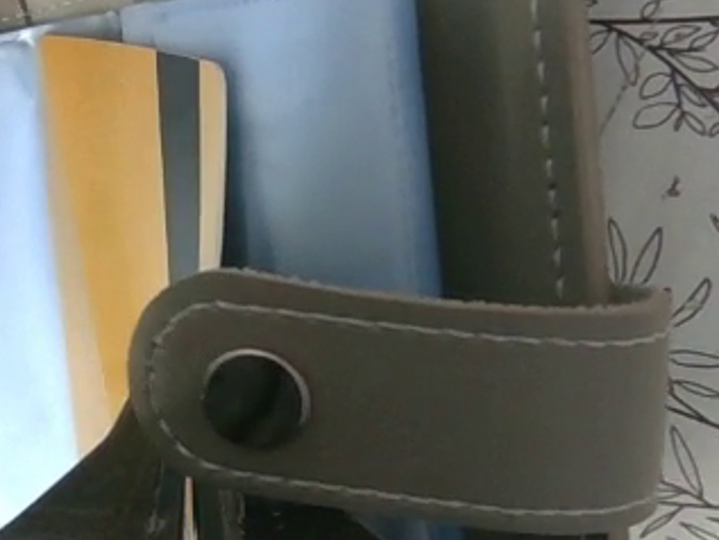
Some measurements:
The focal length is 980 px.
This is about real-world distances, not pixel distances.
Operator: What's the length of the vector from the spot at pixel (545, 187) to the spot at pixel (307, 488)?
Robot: 4.5 centimetres
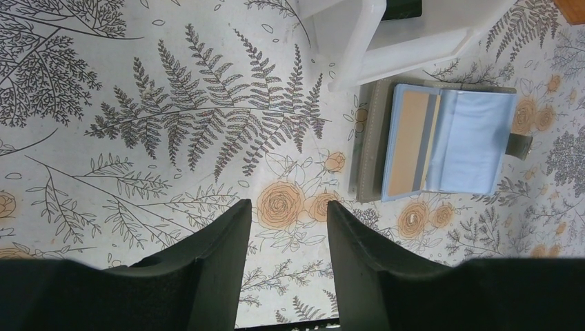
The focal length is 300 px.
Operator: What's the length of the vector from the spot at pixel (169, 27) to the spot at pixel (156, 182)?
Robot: 9.7 centimetres
